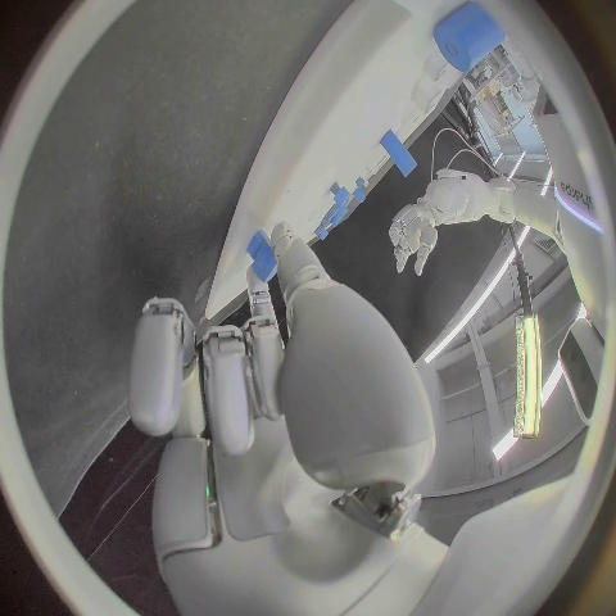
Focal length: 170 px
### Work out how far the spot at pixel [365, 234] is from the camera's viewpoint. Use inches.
38

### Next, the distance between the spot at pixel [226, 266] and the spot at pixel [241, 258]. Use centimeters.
2

